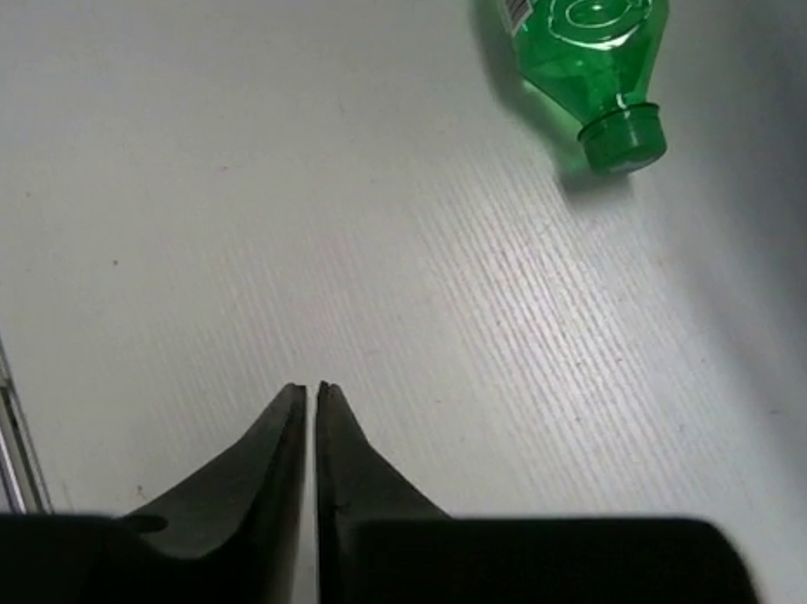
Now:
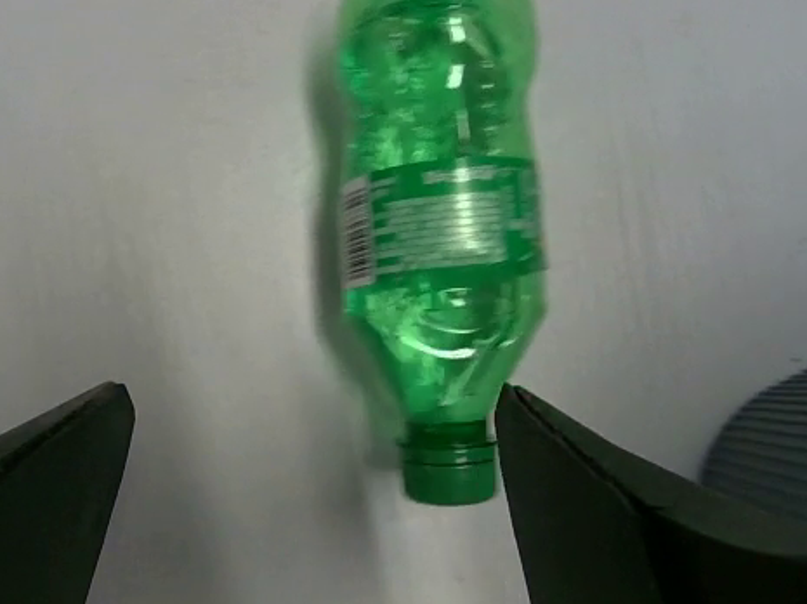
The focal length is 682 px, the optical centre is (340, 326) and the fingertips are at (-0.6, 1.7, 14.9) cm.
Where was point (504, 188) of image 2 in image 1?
out of view
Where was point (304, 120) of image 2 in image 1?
out of view
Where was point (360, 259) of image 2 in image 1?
[519, 3]
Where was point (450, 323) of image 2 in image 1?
[598, 21]
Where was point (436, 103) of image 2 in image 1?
out of view
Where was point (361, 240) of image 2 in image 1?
out of view
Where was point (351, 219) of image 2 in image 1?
out of view
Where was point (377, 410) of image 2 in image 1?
[560, 148]
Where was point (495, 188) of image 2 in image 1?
out of view
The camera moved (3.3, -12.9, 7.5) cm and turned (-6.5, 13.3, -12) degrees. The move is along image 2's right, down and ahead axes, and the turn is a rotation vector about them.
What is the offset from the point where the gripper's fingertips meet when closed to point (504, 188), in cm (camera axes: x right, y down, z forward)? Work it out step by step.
Match in image 1: out of view, so can't triangulate
Depth ≈ 18.3 cm
Right of the camera = (x − centre x) × depth ÷ focal length = (504 − 340) × 18.3 ÷ 682 = 4.4 cm
Down from the camera = (y − centre y) × depth ÷ focal length = (188 − 326) × 18.3 ÷ 682 = -3.7 cm
From the fingertips = (right, down, depth) − fingertips = (4.4, -3.7, 18.3) − (-0.6, 1.7, 14.9) = (5.0, -5.4, 3.4) cm
Would closing now pinch that exact spot? no
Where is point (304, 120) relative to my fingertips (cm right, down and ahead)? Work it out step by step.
Match in image 1: out of view, so can't triangulate
Depth ≈ 23.6 cm
Right of the camera = (x − centre x) × depth ÷ focal length = (304 − 340) × 23.6 ÷ 682 = -1.2 cm
Down from the camera = (y − centre y) × depth ÷ focal length = (120 − 326) × 23.6 ÷ 682 = -7.1 cm
From the fingertips = (right, down, depth) − fingertips = (-1.2, -7.1, 23.6) − (-0.6, 1.7, 14.9) = (-0.6, -8.8, 8.7) cm
Would closing now pinch that exact spot? no
